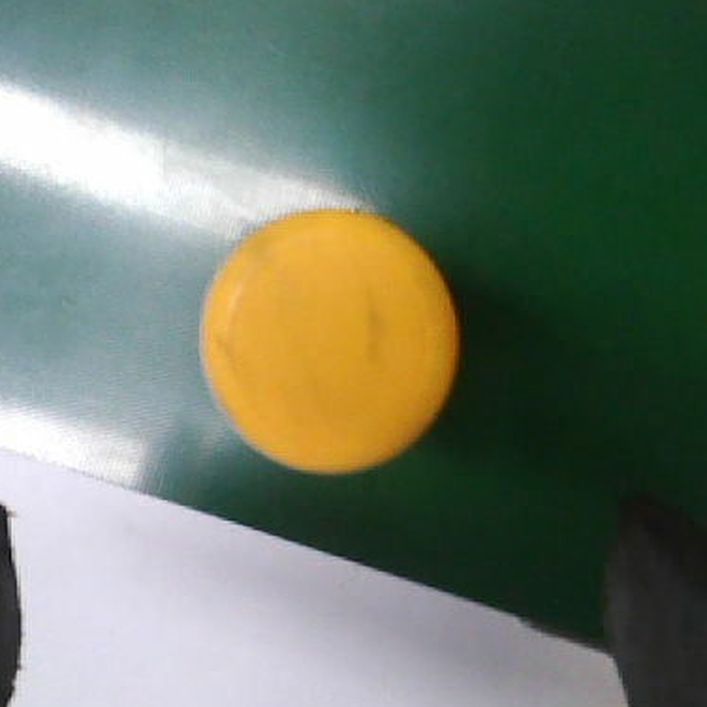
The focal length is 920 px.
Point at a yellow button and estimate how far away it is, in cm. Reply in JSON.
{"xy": [328, 320], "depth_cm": 14.5}
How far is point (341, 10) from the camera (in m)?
0.203
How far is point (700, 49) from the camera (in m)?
0.202
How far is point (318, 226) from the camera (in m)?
0.147
